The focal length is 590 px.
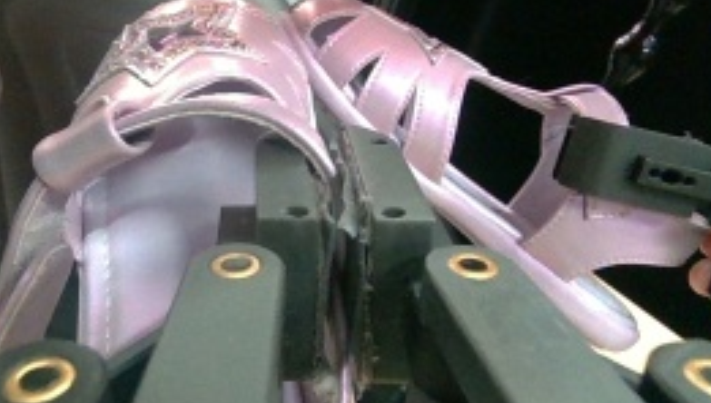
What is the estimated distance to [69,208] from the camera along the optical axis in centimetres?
9.8

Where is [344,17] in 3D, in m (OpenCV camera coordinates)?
(-0.004, -0.063, 0.203)

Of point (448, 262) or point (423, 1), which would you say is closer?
point (448, 262)

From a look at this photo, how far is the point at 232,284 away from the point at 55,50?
20.2cm

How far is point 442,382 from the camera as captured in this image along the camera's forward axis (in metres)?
0.080

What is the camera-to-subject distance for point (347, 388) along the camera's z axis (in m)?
0.097

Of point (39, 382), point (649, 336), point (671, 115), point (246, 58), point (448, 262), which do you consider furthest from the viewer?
point (671, 115)

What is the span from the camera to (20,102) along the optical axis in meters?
0.206

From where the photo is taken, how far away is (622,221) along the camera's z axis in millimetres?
206

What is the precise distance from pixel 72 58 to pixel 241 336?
0.691 ft

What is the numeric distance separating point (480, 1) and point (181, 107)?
1.418 meters

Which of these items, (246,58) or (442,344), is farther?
(246,58)

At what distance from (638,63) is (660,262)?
81 mm

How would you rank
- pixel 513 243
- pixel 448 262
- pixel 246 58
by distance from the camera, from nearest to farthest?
1. pixel 448 262
2. pixel 246 58
3. pixel 513 243

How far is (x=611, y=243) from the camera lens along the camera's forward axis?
0.210 metres

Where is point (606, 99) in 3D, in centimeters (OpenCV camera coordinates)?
(8.4, -3.5, 21.0)

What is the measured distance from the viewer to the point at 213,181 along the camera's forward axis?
0.116 m

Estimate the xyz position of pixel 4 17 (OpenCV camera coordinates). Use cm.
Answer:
(-13.9, -7.3, 21.6)

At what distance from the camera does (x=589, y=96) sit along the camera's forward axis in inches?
8.37

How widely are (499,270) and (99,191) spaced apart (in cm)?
7.3

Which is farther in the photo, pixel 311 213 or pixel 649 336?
pixel 649 336

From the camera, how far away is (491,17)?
1.392 meters

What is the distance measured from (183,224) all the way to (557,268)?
14.9 centimetres
